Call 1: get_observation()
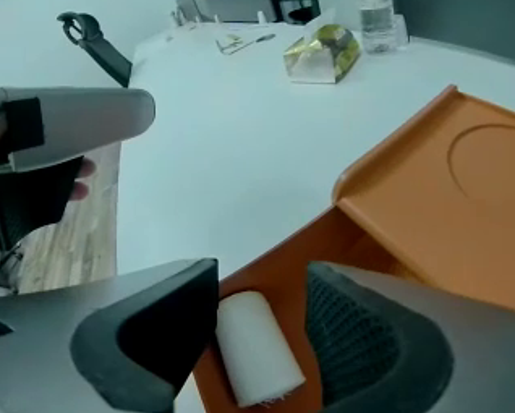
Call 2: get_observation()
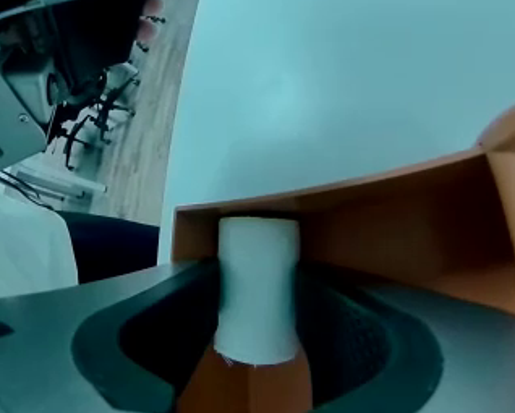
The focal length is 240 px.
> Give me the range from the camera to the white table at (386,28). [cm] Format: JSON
{"result_cm": 12.6}
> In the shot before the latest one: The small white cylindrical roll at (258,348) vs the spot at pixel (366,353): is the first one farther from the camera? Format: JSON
{"result": true}
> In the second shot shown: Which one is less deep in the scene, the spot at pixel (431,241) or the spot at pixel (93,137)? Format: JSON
{"result": "spot at pixel (431,241)"}
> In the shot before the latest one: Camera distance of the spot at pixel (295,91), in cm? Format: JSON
{"result_cm": 36.9}
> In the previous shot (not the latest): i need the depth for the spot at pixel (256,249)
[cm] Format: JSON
{"result_cm": 22.4}
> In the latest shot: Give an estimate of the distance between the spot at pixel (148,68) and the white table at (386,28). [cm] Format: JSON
{"result_cm": 254.4}
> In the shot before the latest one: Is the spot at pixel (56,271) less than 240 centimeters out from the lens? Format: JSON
{"result": true}
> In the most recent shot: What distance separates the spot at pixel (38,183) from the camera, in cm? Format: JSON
{"result_cm": 210.7}
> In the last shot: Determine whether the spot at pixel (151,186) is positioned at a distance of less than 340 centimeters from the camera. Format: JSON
{"result": true}
